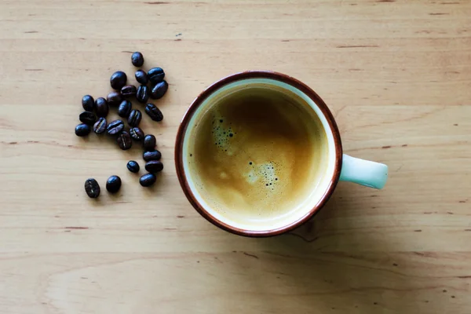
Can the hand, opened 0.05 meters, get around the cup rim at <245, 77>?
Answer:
nope
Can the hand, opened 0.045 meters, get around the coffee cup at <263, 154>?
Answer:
nope
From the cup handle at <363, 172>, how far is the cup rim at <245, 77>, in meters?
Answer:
The distance is about 0.082 meters.
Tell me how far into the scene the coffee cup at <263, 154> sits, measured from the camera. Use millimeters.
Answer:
Roughly 469 millimeters from the viewpoint.
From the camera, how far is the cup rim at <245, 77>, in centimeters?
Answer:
Maybe 43.5 centimeters.
